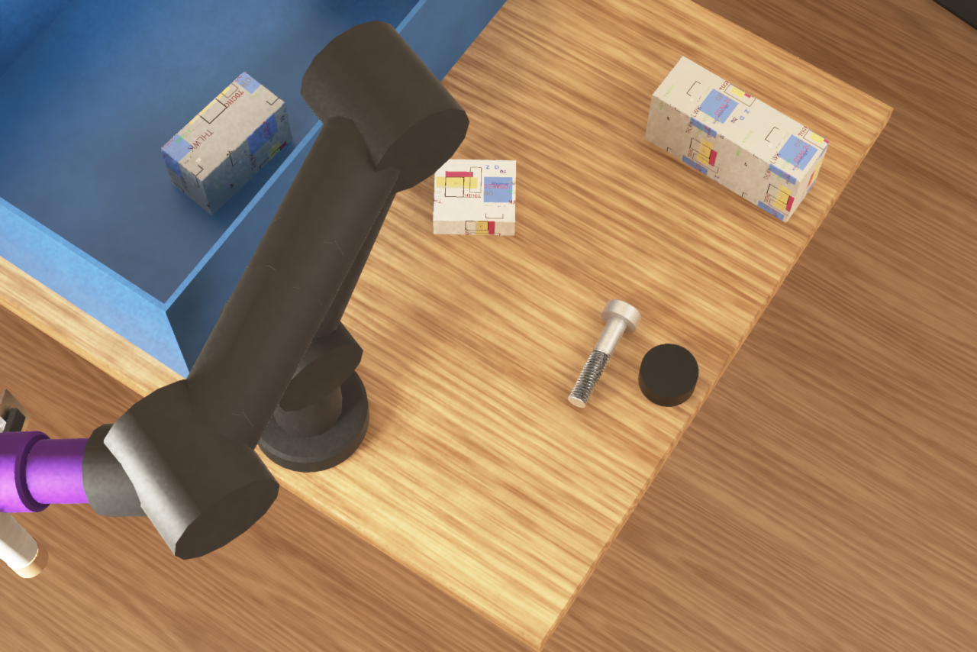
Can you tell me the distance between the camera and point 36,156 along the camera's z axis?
1.810 m

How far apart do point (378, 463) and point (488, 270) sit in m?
0.236

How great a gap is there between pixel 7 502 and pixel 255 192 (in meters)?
0.602

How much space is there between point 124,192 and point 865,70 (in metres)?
1.456

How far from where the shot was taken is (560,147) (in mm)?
1820

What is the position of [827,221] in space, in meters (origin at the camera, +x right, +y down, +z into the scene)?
(0.533, -0.165, 2.696)

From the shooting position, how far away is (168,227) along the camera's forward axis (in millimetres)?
1775

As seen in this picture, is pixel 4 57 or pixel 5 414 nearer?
pixel 5 414

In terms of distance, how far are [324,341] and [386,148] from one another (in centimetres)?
27.1

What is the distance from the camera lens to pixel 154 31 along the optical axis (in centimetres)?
187.6

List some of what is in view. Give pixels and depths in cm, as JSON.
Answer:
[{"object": "cylinder", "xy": [668, 375], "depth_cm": 168.4}]

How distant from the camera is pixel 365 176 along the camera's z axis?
1258mm

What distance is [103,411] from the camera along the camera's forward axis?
100.70 inches

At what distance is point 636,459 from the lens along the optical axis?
65.91 inches

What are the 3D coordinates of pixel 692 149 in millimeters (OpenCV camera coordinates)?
(212, -184, 1781)

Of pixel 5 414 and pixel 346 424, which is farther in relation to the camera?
pixel 346 424

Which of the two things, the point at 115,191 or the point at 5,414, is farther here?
the point at 115,191

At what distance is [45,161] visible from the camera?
180.7cm
